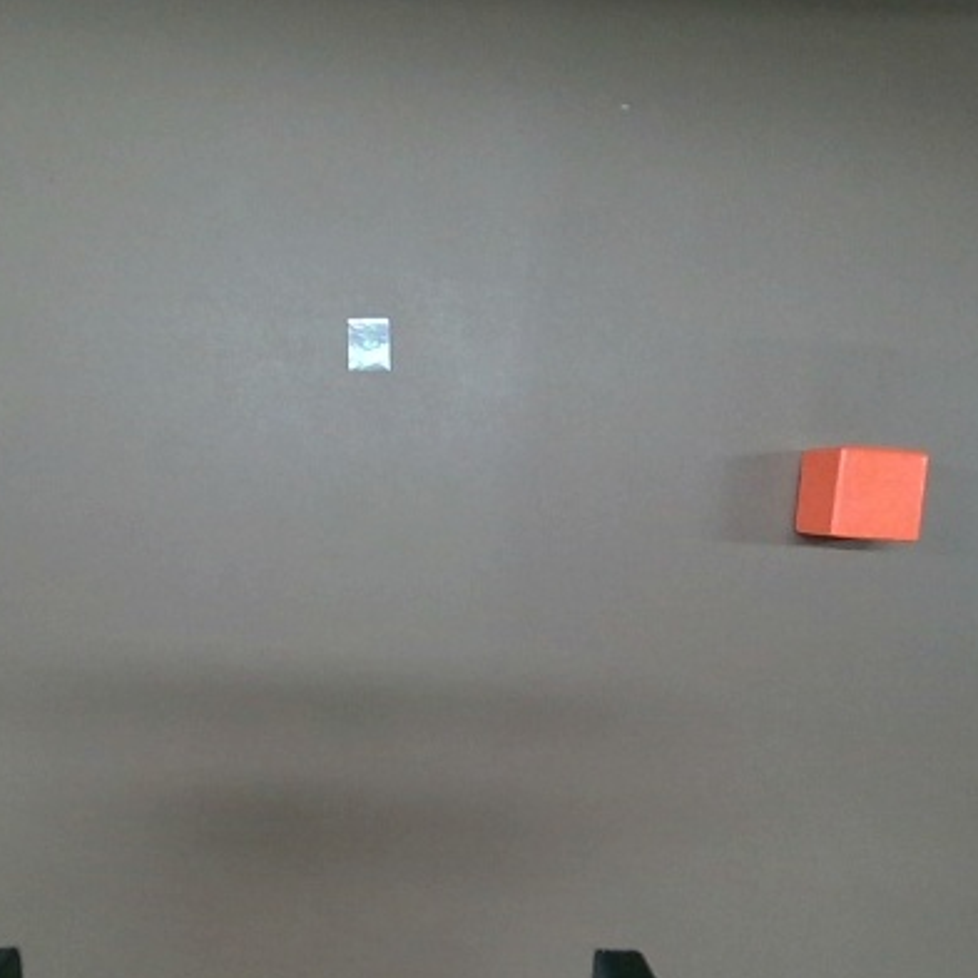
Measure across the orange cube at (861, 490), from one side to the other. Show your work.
Physical span ≈ 5.1 cm
Opposite edges: (857, 539), (866, 445)
Span in pixels = √((866 − 857)² + (539 − 445)²) = 94 px
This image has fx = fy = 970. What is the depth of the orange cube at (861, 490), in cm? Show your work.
Distance from the camera = focal length × physical span ÷ span in pixels = 970 × 5.1 ÷ 94 = 52.6 cm
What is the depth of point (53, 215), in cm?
54.9
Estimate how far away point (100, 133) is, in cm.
54.3
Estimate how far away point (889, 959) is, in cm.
60.9
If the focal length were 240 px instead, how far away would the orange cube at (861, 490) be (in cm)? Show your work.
Distance from the camera = focal length × physical span ÷ span in pixels = 240 × 5.1 ÷ 94 = 13.0 cm
